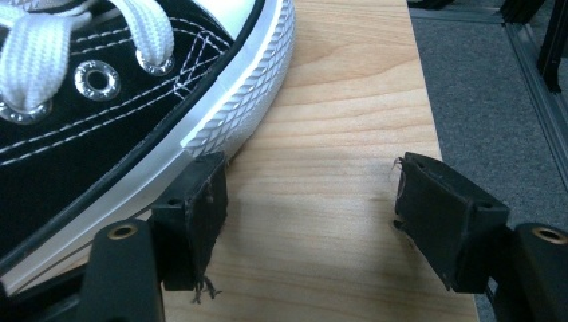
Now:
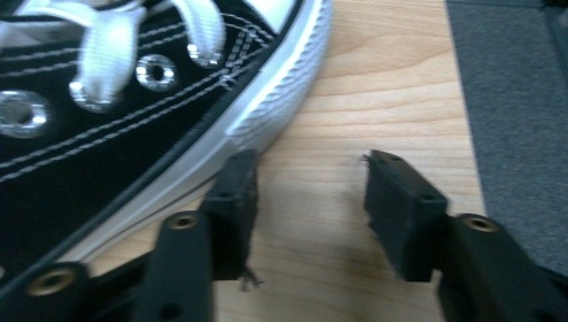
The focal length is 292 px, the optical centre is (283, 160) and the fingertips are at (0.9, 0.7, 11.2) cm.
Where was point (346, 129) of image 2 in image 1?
[314, 139]
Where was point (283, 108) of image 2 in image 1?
[245, 117]
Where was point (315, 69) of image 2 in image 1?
[278, 77]
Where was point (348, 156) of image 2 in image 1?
[317, 166]
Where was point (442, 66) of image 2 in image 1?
[409, 74]
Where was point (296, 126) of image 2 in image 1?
[261, 137]
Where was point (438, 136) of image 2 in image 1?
[407, 143]
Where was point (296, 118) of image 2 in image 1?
[261, 129]
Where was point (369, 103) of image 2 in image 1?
[337, 112]
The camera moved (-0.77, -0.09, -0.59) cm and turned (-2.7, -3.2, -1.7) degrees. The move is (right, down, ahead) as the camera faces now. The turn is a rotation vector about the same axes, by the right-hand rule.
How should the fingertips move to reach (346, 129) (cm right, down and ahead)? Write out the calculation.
In image 1: (314, 139)
Lens distortion: small
Corrected for the turn = (314, 139) rotated by (2.7, 3.2, 1.7) degrees = (332, 126)
Shift in x = 332 - 346 = -14 px
Pixels from centre = 332 - 283 = 49 px
Depth = (focal length * move right - pixels from centre * move ahead) / shift = (292 * (-0.77) - 49 * (-0.59)) / (-14) = (-224.84 - (-28.91)) / (-14) = -195.93 / (-14) = 14.0 cm
Right of the camera = (x - centre x) * depth / focal length = (346 - 283) * 14.0 / 292 = 3.0 cm
Down from the camera = (y - centre y) * depth / focal length = (129 - 160) * 14.0 / 292 = -1.5 cm
From the fingertips = (right, down, depth) - fingertips = (3.0, -1.5, 14.0) - (0.9, 0.7, 11.2) = (2.1, -2.2, 2.8) cm
Is that point where the fingertips would close? no
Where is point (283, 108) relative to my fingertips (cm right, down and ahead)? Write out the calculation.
In image 1: (245, 117)
Lens distortion: small
Corrected for the turn = (245, 117) rotated by (2.7, 3.2, 1.7) degrees = (263, 102)
Shift in x = 263 - 283 = -20 px
Pixels from centre = 263 - 283 = -20 px
Depth = (focal length * move right - pixels from centre * move ahead) / shift = (292 * (-0.77) - (-20) * (-0.59)) / (-20) = (-224.84 - 11.8) / (-20) = -236.64 / (-20) = 11.8 cm
Right of the camera = (x - centre x) * depth / focal length = (283 - 283) * 11.8 / 292 = 0.0 cm
Down from the camera = (y - centre y) * depth / focal length = (108 - 160) * 11.8 / 292 = -2.1 cm
From the fingertips = (right, down, depth) - fingertips = (0.0, -2.1, 11.8) - (0.9, 0.7, 11.2) = (-0.9, -2.8, 0.6) cm
Is that point where the fingertips would close? no
